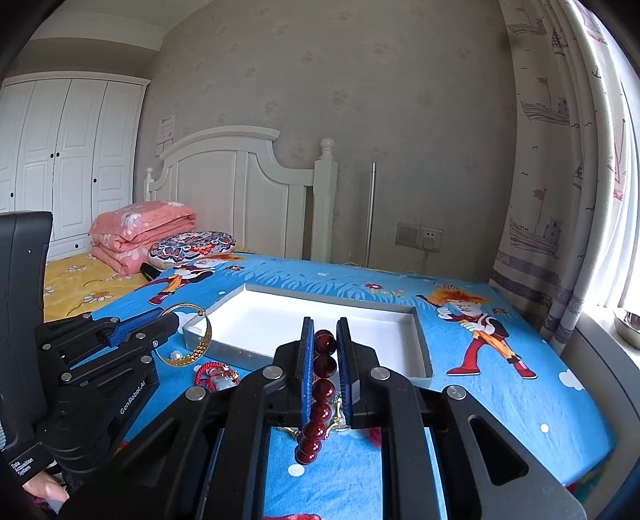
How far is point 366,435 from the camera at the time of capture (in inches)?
7.00

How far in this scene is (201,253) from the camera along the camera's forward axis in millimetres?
788

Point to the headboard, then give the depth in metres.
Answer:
[240, 176], 1.097 metres

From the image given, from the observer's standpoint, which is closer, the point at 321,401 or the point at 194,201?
the point at 321,401

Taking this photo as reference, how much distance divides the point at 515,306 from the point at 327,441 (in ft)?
1.927

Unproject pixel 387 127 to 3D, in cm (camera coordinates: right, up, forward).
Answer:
(25.2, 53.4, 83.0)

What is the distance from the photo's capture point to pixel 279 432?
17.8 centimetres

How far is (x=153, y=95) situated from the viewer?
1391mm

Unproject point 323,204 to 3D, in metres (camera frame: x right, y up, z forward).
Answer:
(0.006, 0.234, 0.939)

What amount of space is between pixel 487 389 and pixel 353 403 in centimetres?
26.3

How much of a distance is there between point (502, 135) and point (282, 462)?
108.0 cm

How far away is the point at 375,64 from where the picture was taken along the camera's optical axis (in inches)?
30.27

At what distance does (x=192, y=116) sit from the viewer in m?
1.231

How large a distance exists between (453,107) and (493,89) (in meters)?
0.214

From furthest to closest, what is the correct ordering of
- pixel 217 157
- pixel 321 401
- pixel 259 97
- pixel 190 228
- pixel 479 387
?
pixel 190 228 > pixel 217 157 > pixel 259 97 > pixel 479 387 > pixel 321 401

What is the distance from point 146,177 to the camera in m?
1.486

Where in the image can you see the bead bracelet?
(320, 384)

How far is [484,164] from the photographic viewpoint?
2.336ft

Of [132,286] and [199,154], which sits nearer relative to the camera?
[132,286]
